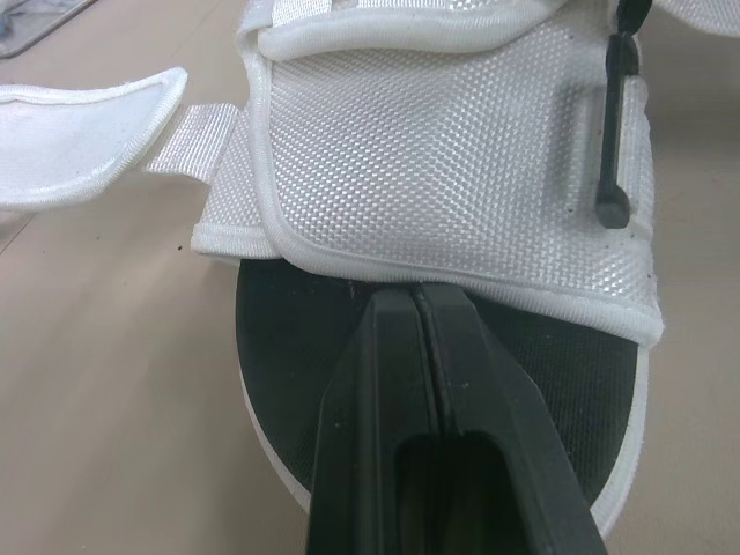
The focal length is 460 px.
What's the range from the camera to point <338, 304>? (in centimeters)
11.1 cm
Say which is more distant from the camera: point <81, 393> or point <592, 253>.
Point <81, 393>
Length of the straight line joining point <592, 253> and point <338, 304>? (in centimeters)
5.8 cm
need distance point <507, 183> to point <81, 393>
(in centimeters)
15.6 cm
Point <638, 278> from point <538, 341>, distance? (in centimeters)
2.2 cm
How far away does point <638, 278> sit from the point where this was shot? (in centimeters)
8.6 cm
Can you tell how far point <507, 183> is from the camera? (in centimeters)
9.3 cm
